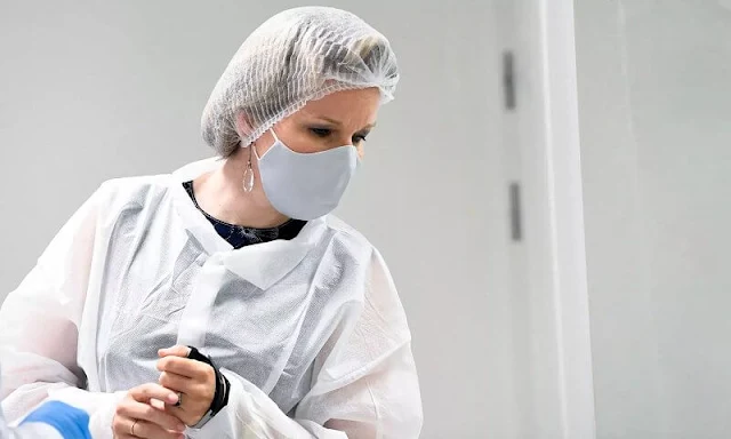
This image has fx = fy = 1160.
| depth reading for the white hairnet | 1.4 m |
| the light blue face mask or the spot at pixel (685,137) farther away | The spot at pixel (685,137) |
| more remote of the spot at pixel (71,58) and the drop earring | The spot at pixel (71,58) |
| the spot at pixel (384,373) camera distance | 1.5 m |
| depth reading for the spot at pixel (340,286) | 1.5 m |
| line length the drop earring near (249,173) to the light blue face mask near (306,178) | 0.1 m |
